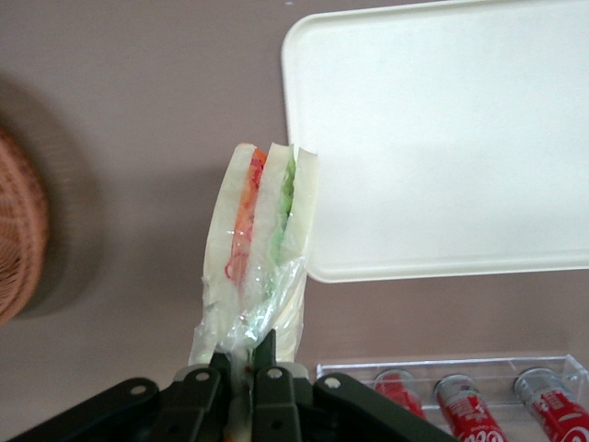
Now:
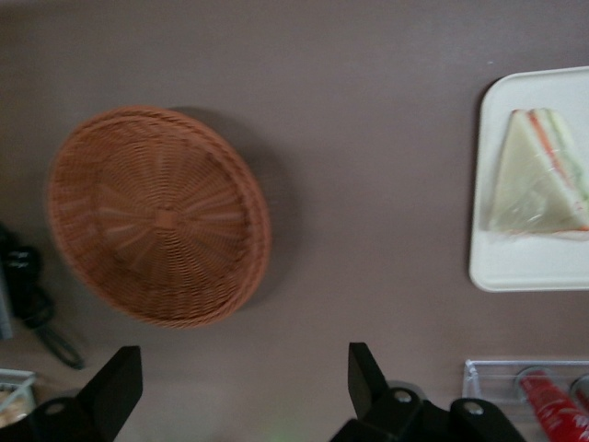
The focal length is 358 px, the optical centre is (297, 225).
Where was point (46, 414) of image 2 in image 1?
on the gripper
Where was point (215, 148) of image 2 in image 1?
out of view
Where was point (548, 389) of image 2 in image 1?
[399, 395]
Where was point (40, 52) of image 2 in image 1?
out of view
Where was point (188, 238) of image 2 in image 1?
out of view
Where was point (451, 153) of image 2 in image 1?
[260, 116]
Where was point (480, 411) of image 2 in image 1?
on the gripper
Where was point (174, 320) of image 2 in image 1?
out of view
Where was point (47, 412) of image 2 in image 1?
on the gripper
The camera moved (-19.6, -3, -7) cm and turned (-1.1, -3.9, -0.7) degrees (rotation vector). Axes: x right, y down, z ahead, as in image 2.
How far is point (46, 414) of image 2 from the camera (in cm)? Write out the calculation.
Match in image 1: it moves with the camera, so can't triangulate
Estimated depth ≈ 9.5 cm
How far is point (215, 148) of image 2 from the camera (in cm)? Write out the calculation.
Match in image 1: out of view, so can't triangulate
Estimated depth ≈ 40.3 cm
